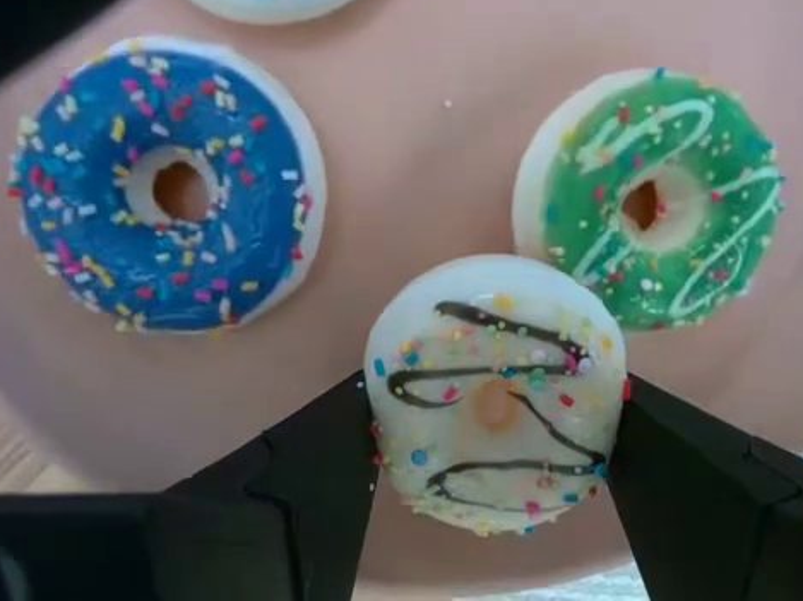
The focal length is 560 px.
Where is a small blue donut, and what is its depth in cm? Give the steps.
Pixel: (163, 187)
Edges: (101, 58), (246, 319)
Apparent size = sqrt((246 - 101)^2 + (319 - 58)^2) = 299 px
Physical size ≈ 4.6 cm
Depth = focal length * physical size / apparent size = 560 * 4.6 / 299 = 8.6 cm
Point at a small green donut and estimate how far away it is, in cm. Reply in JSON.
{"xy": [654, 201], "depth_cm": 10.4}
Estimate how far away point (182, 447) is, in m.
0.10
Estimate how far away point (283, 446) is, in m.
0.07
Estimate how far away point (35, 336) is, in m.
0.09
